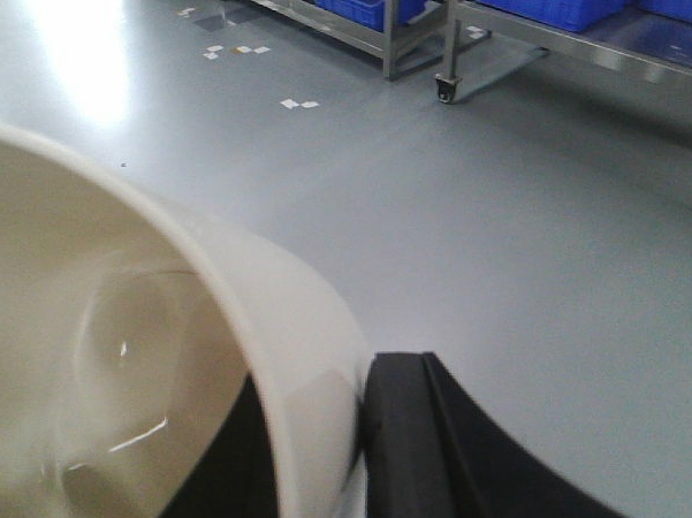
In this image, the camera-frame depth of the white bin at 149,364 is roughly 18.9 cm.
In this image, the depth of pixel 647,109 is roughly 208.8 cm.
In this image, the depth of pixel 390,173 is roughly 181.3 cm.
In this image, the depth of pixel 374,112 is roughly 208.4 cm.
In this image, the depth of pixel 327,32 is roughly 238.4 cm.
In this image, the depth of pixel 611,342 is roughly 133.2 cm.
